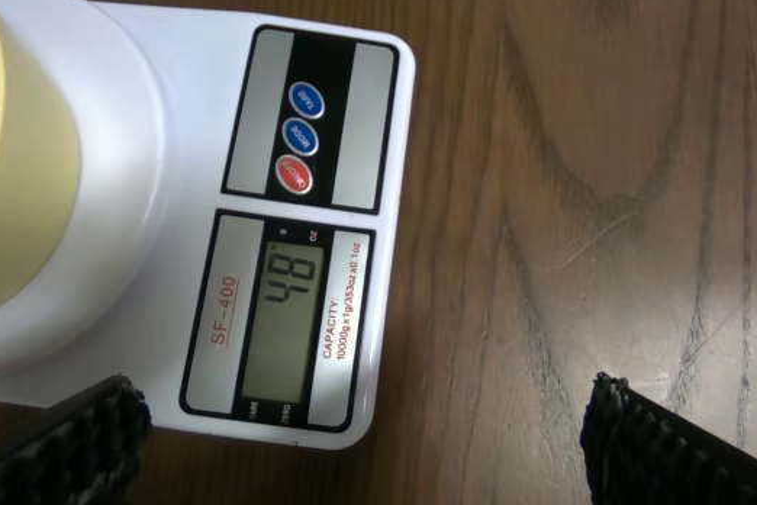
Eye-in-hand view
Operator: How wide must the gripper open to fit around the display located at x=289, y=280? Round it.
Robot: about 2 cm
